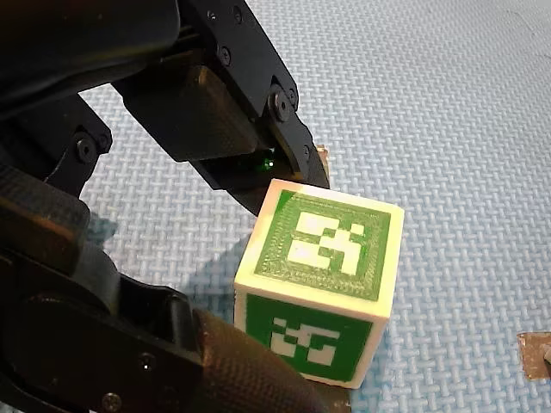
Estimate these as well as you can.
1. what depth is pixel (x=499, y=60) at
10.8 inches or so.
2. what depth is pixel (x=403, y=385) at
5.6 inches or so.
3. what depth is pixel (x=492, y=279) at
6.7 inches or so.
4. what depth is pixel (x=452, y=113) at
9.2 inches or so.
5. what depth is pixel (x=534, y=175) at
8.2 inches or so.
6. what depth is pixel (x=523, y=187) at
7.9 inches or so.
